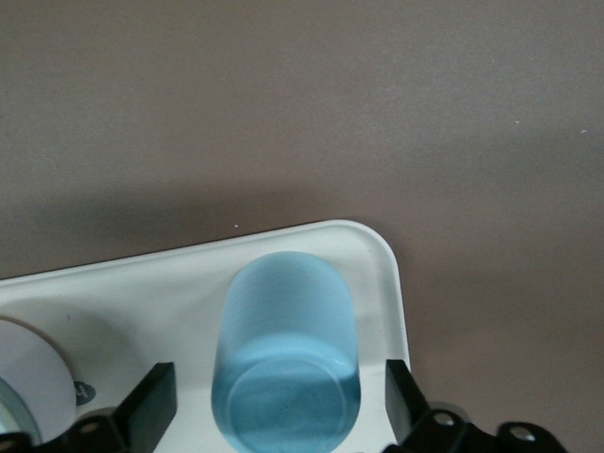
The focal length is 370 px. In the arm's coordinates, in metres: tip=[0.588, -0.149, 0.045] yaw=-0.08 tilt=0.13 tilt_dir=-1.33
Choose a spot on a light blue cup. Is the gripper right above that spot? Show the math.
Light blue cup: pixel (286, 354)
Going straight down, the gripper lands at: (282, 368)
Offset right in the image ≈ 0.003 m
Offset up in the image ≈ 0.026 m
Image right, in the arm's axes = (cos(yaw), sin(yaw)) = (cos(-0.08), sin(-0.08)) = (0.997, -0.080)
Image up, in the arm's axes = (-sin(yaw), cos(yaw)) = (0.080, 0.997)
Move = offset right × image right + offset up × image up = 0.003 × (0.997, -0.080) + 0.026 × (0.080, 0.997) = (0.005, 0.026) m
Goal = tip + move = (0.588, -0.149) + (0.005, 0.026) = (0.593, -0.123) m
Length of the move = √(0.005² + 0.026²) = 0.026 m
Lined up (within 0.02 m)? 0.026 ≥ 0.02, so no
